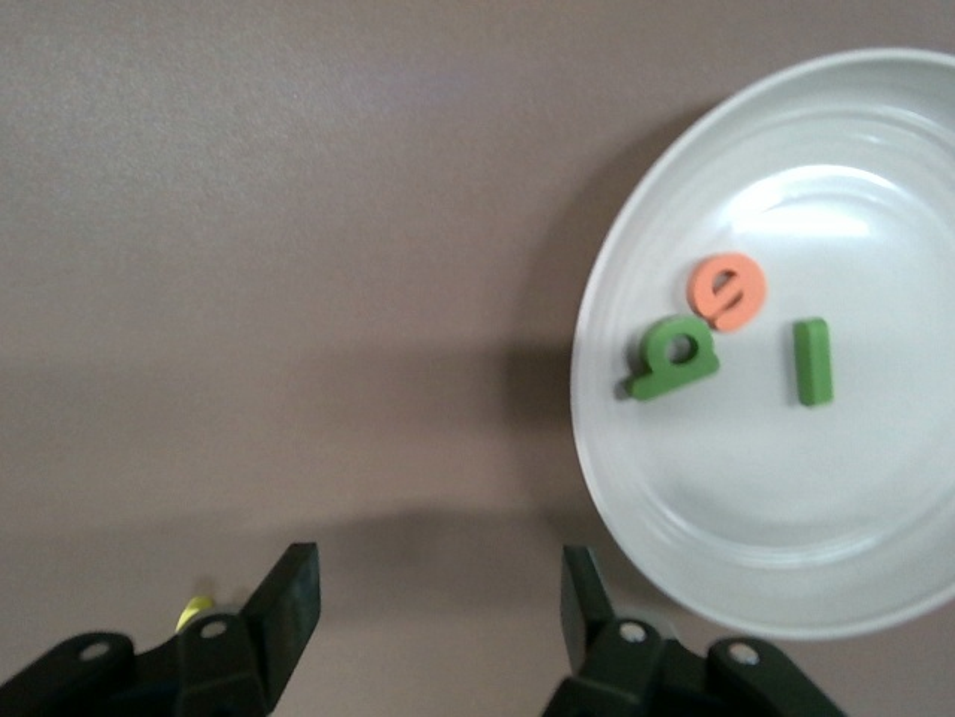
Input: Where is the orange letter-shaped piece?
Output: On the plate
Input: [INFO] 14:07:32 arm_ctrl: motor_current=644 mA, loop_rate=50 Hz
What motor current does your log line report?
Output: The log line reports a motor current of 644 mA.
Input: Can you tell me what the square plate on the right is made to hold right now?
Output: The plate is actually round, not square, and it has a few small letter-shaped pieces on it.
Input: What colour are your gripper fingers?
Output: My gripper fingers are black.
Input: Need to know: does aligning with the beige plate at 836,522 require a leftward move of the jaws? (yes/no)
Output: No
